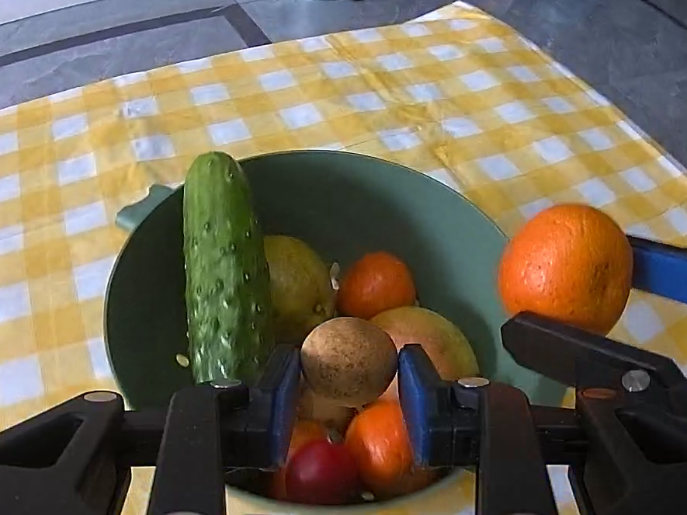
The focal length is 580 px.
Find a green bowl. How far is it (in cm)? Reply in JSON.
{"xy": [353, 189], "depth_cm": 32.5}
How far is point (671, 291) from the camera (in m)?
0.16
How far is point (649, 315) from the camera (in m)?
0.36
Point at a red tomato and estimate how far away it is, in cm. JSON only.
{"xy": [322, 472], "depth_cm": 20.7}
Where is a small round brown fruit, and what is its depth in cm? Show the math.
Pixel: (349, 357)
Edges: (334, 401), (360, 319)
Size in pixels = √((360 - 334)² + (401 - 319)²) = 86 px
Physical size ≈ 2.2 cm
Distance from the camera = focal length × physical size / size in pixels = 580 × 2.2 / 86 = 14.8 cm
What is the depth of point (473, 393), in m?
0.10
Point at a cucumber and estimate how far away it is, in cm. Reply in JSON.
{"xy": [225, 274], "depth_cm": 23.7}
